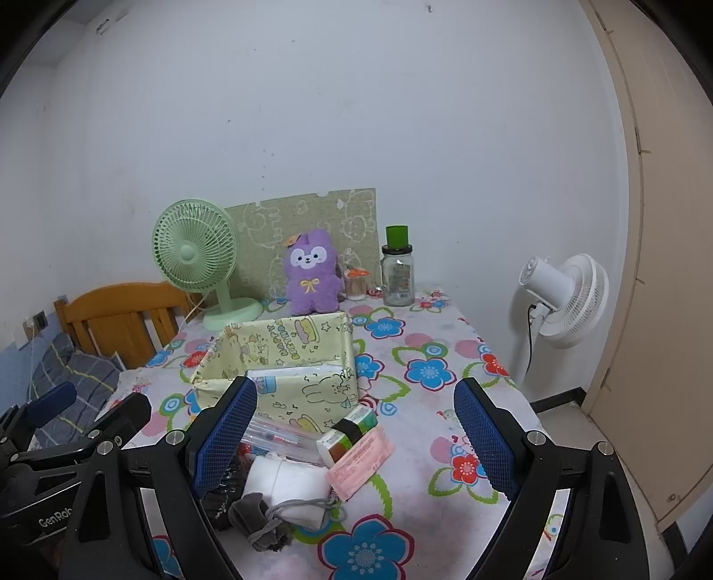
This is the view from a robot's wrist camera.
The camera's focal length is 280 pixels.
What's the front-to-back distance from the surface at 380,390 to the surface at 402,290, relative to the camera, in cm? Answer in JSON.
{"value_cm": 24.9}
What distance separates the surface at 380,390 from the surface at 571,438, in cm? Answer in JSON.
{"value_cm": 118.9}
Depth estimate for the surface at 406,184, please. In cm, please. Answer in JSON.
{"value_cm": 67.5}
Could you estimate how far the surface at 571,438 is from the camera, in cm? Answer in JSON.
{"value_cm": 86.3}
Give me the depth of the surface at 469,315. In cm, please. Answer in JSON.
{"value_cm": 82.5}
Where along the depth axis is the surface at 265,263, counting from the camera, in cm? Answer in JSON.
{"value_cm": 74.9}
